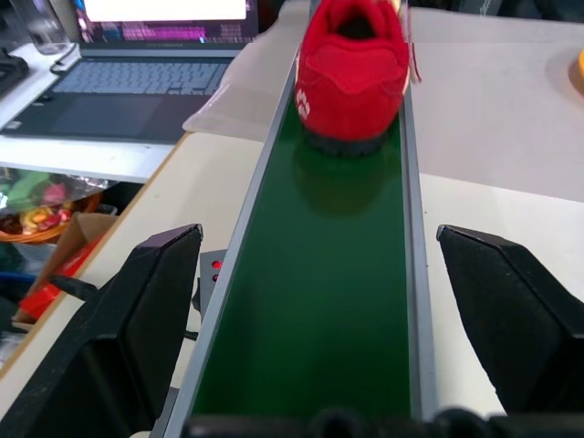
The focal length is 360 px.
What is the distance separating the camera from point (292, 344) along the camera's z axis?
119 millimetres

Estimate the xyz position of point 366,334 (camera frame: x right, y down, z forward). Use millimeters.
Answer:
(24, 38, 119)

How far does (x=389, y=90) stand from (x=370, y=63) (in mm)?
13

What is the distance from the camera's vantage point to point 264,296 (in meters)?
0.130

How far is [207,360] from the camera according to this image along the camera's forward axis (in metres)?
0.117

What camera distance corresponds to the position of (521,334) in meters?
0.070

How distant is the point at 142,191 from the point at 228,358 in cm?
21.1

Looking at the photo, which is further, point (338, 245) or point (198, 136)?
point (198, 136)

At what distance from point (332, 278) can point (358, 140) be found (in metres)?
0.063

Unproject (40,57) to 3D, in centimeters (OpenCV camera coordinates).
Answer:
(-45.4, -29.4, 64.0)

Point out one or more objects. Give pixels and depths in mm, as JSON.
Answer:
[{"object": "shoe", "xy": [353, 74], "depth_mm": 135}]

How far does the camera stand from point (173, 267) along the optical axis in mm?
82

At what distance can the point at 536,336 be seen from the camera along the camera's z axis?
0.066 m

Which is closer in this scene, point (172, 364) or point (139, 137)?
point (172, 364)

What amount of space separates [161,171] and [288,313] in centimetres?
21.9

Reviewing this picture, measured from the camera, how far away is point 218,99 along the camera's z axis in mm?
357

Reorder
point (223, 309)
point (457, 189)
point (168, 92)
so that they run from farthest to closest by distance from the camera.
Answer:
1. point (168, 92)
2. point (457, 189)
3. point (223, 309)

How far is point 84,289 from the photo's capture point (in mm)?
225
